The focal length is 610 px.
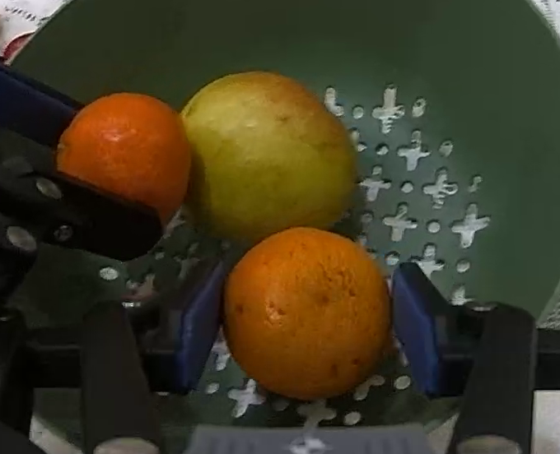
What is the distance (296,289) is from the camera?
141 millimetres

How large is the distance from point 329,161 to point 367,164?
0.052 metres

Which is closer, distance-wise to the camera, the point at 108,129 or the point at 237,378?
the point at 108,129

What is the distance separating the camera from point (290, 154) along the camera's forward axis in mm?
198

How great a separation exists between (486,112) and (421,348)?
0.124 m

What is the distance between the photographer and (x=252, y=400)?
216mm

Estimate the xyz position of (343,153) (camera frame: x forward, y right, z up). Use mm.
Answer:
(205, 21, 25)

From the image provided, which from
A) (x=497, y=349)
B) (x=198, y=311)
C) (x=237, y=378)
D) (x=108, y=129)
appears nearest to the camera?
(x=497, y=349)

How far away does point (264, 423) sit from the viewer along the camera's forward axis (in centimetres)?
20.9

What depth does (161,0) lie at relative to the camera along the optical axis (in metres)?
0.227

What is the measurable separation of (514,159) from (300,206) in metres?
0.073

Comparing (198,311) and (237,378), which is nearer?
(198,311)

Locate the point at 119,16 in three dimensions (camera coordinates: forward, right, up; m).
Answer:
(0.224, -0.063, 0.080)

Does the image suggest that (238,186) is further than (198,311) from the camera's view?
Yes

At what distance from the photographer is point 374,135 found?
0.254m

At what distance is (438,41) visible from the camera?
215mm

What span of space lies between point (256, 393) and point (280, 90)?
107mm

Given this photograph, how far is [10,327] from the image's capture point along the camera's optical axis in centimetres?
9.2

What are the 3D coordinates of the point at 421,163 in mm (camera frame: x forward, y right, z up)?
(243, 57, 25)

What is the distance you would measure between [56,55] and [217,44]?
6.8 cm

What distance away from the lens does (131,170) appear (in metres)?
0.173

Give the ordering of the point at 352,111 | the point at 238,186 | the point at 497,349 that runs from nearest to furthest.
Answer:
the point at 497,349 → the point at 238,186 → the point at 352,111

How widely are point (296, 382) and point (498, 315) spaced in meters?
0.058
